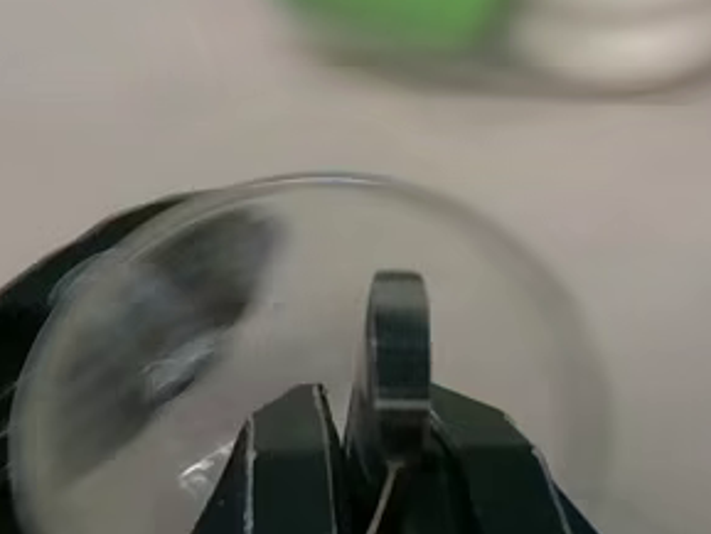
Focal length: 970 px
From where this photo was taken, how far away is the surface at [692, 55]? 352 mm
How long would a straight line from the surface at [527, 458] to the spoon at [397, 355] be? 14 mm
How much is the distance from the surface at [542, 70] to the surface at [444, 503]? 317 mm
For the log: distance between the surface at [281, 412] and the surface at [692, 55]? 308 mm
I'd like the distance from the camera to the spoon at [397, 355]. 73 mm
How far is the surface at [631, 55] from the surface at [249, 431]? 307 mm
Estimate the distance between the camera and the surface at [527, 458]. 77 mm
